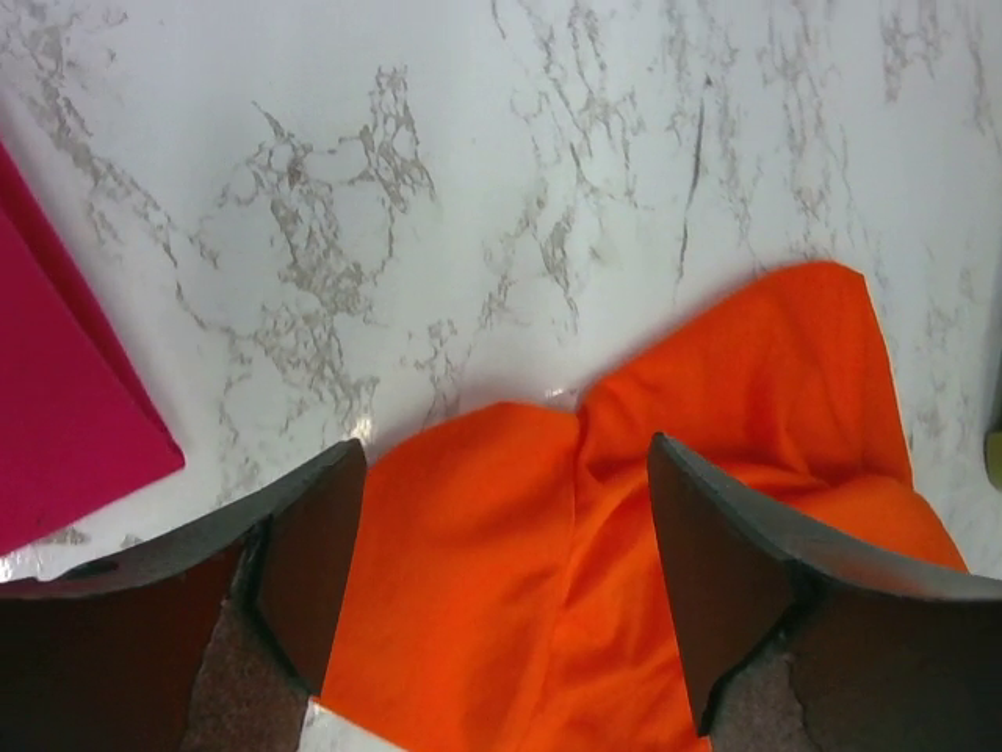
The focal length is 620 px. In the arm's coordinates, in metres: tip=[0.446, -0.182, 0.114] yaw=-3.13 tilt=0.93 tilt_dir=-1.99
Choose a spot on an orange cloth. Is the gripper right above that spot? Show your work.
Orange cloth: pixel (506, 625)
Going straight down, the gripper lands at: (380, 412)
Offset right in the image ≈ 0.045 m
Offset up in the image ≈ -0.088 m
Image right, in the arm's axes = (cos(yaw), sin(yaw)) = (cos(-3.13), sin(-3.13)) = (-1.000, -0.012)
Image up, in the arm's axes = (-sin(yaw), cos(yaw)) = (0.012, -1.000)
Move = offset right × image right + offset up × image up = 0.045 × (-1.000, -0.012) + (-0.088) × (0.012, -1.000) = (-0.046, 0.087) m
Target = tip + move = (0.446, -0.182) + (-0.046, 0.087) = (0.400, -0.095) m
Length of the move = √((-0.046)² + 0.087²) = 0.098 m
Lined up (within 0.02 m)? 0.098 ≥ 0.02, so no
